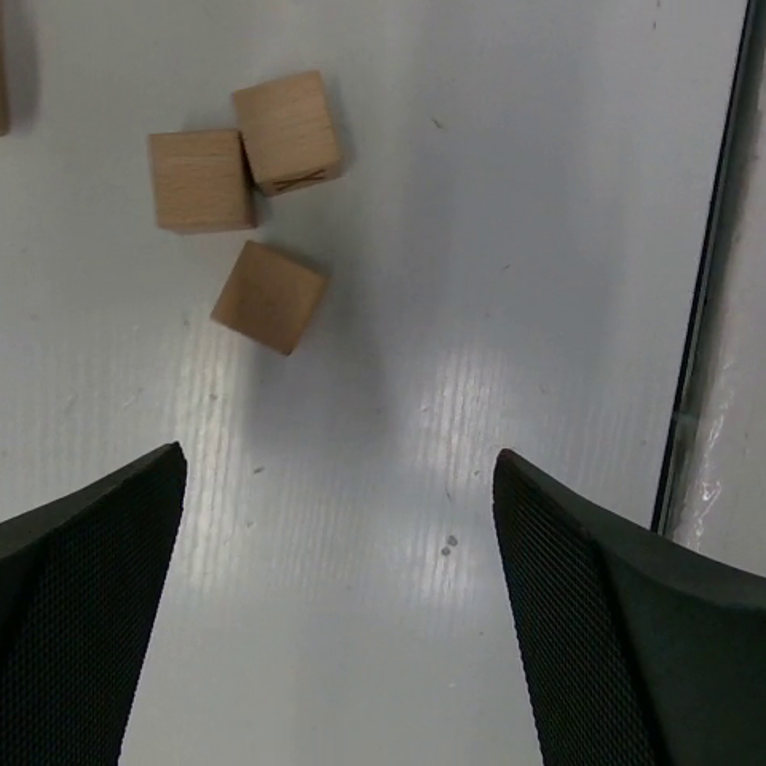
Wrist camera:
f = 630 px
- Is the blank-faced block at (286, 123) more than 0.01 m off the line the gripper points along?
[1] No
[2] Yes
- 2
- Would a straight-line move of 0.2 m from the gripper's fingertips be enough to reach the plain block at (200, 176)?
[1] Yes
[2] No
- 1
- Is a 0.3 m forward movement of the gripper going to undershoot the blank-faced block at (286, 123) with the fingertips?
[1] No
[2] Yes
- 1
